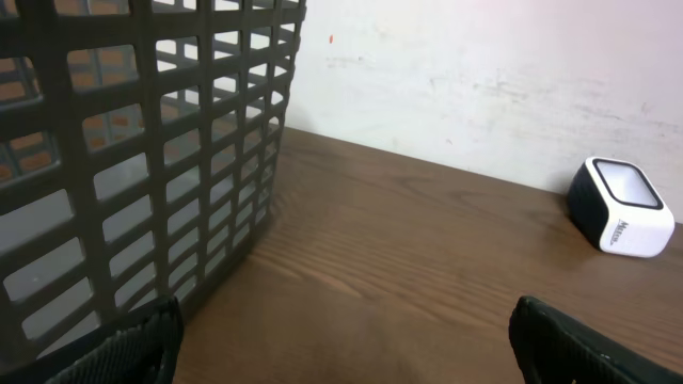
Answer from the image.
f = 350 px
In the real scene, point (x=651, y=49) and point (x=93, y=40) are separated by 24.7 inches, point to point.
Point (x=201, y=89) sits 6.8 inches from the camera.
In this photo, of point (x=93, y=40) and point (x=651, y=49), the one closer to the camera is point (x=93, y=40).
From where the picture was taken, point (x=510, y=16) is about 19.2 inches away.
